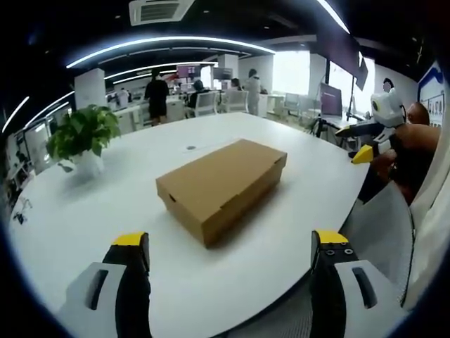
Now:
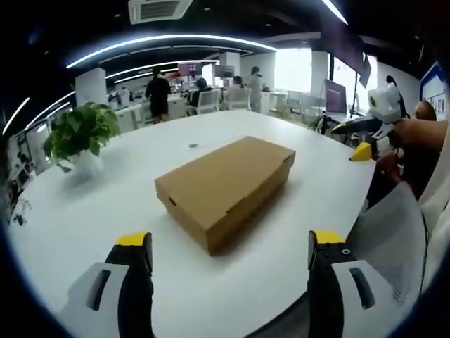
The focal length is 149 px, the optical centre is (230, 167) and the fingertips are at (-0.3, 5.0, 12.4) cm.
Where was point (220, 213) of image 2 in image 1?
[214, 208]
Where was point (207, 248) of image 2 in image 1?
[203, 241]
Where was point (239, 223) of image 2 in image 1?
[231, 220]
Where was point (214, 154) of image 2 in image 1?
[211, 156]
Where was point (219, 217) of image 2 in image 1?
[213, 211]
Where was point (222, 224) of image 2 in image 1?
[216, 219]
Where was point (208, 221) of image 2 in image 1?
[204, 215]
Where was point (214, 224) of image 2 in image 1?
[210, 217]
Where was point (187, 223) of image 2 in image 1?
[185, 219]
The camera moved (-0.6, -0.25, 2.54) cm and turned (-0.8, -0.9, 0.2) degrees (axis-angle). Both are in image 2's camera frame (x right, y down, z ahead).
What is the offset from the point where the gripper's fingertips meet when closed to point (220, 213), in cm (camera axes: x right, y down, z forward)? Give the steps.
Same point in image 1: (214, 208)
Lens distortion: small
With the camera's turn undone = (214, 208) rotated by (0.8, 0.9, -0.2) degrees = (217, 206)
Shift in y = 206 - 213 = -7 px, too small to triangulate
Depth ≈ 19.5 cm
Right of the camera ≈ -1.4 cm
Down from the camera ≈ 6.2 cm
From the fingertips = (right, down, depth) - fingertips = (-1.4, 6.2, 19.5) - (-0.3, 5.0, 12.4) = (-1.1, 1.2, 7.1) cm
Would the fingertips close on that exact spot? no
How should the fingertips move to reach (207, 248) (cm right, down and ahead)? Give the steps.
Same point in image 1: (203, 241)
Lens distortion: large, but it has little effect on this depth
With the camera's turn undone = (203, 241) rotated by (0.8, 0.9, -0.2) degrees = (206, 238)
Shift in y = 238 - 248 = -10 px
Pixels from centre = 238 - 167 = 71 px
Depth = (focal length × move down - pixels from centre × move ahead) / shift = (149 × (-0.25) - 71 × 2.54) / (-10) = (-37.25 - 180.34) / (-10) = -217.59 / (-10) = 21.8 cm
Right of the camera ≈ -3.9 cm
Down from the camera ≈ 13.3 cm
From the fingertips = (right, down, depth) - fingertips = (-3.9, 13.3, 21.8) - (-0.3, 5.0, 12.4) = (-3.6, 8.3, 9.4) cm
Would the fingertips close on that exact spot? no
